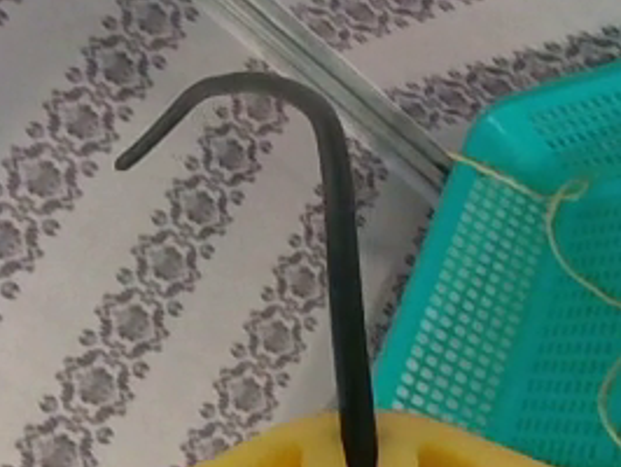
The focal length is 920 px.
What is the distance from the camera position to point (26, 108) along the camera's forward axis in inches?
30.19

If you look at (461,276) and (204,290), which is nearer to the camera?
(461,276)

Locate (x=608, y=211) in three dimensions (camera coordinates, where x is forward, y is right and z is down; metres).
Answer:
(0.731, 0.239, -0.018)

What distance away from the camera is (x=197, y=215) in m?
0.85

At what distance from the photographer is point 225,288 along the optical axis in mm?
869

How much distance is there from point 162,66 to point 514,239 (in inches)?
13.83

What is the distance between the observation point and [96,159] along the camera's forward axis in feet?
2.63

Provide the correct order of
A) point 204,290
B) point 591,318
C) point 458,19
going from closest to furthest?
1. point 591,318
2. point 458,19
3. point 204,290

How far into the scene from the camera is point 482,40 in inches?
30.95

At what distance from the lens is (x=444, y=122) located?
93.2 cm

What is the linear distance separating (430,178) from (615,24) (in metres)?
0.33

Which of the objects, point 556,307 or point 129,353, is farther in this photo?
point 129,353

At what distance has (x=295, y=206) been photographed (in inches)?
36.05

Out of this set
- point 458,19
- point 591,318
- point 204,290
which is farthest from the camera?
point 204,290

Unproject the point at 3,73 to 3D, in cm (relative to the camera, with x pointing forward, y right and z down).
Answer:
(75.6, -25.3, -13.2)

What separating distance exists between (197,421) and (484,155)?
0.35 meters

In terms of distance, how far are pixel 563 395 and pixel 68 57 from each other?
48.7cm

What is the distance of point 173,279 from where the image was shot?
84.1 cm

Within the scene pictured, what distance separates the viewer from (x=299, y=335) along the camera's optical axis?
2.996 ft

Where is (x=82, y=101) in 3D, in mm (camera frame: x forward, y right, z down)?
(794, -196, -115)

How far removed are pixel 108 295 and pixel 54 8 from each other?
0.822 feet

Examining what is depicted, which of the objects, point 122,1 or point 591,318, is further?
point 122,1

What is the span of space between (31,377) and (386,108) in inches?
16.72
